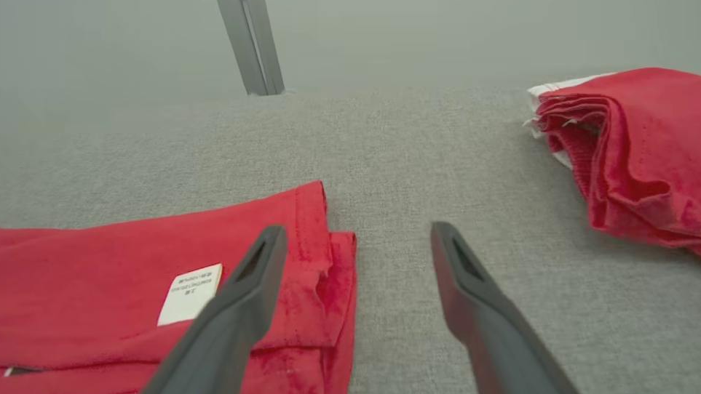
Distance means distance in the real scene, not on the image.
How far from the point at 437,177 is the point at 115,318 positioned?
204 millimetres

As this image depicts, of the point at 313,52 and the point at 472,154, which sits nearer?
the point at 472,154

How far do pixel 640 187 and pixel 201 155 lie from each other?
284 millimetres

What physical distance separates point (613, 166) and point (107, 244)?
271 millimetres

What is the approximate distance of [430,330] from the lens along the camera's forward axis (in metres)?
0.166

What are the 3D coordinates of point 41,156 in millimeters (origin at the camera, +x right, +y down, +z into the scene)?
(-289, -38, 322)

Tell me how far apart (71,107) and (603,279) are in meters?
0.907

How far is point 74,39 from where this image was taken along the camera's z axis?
0.624 m

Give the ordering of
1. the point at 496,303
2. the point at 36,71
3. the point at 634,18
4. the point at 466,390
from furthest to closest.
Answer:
the point at 36,71 → the point at 634,18 → the point at 466,390 → the point at 496,303

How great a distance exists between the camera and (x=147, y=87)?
0.684m

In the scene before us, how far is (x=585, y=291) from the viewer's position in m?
0.173

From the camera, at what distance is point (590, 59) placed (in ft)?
2.073

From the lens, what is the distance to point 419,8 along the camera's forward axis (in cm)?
58.7

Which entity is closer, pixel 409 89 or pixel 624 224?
pixel 624 224

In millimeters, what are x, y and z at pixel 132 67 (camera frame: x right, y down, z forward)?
(-408, -241, 659)

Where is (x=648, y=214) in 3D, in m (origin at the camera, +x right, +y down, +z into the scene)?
(0.135, 0.008, 0.162)

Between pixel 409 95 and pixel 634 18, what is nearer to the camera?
pixel 409 95

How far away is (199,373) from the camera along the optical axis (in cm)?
6.2

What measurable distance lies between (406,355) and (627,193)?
0.126 m

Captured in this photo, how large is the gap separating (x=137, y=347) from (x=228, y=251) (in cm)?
6.0

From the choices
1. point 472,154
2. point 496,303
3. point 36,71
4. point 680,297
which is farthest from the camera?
point 36,71

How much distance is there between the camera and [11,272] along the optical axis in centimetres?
19.1

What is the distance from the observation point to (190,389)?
0.195 feet
